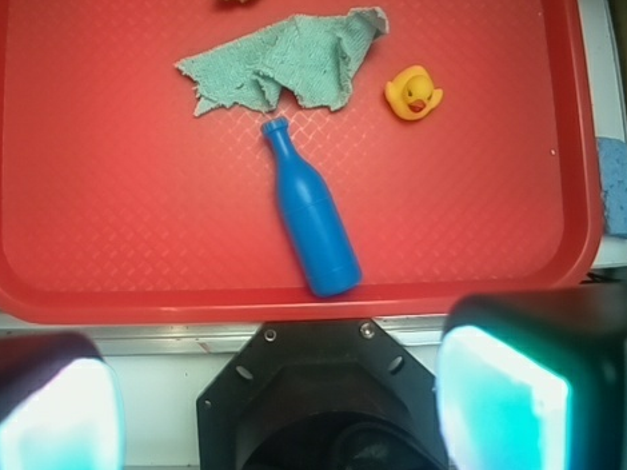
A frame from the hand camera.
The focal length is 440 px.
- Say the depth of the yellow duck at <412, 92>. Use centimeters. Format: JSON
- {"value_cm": 26.2}
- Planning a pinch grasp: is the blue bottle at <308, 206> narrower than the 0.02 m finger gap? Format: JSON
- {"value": false}
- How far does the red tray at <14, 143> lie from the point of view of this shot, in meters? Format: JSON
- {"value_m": 0.281}
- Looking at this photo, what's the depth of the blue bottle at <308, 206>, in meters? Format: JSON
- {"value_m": 0.253}
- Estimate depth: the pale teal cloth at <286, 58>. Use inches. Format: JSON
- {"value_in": 10.7}
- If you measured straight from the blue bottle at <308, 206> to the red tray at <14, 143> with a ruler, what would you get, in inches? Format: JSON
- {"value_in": 7.8}
